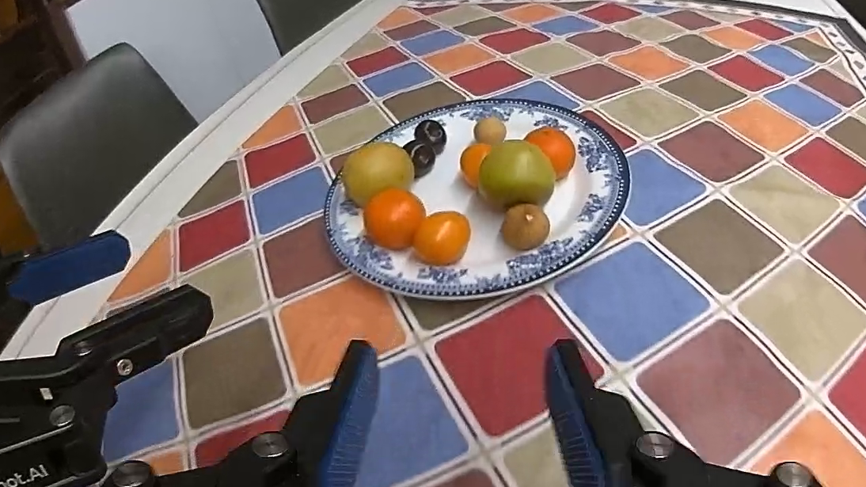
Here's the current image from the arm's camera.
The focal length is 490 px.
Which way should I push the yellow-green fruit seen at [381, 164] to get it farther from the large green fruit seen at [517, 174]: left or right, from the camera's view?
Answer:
left
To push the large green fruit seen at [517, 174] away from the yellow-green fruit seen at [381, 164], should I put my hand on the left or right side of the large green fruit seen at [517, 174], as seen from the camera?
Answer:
left
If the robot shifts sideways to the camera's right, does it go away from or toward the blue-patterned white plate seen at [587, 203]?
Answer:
toward
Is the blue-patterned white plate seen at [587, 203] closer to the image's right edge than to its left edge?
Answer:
yes
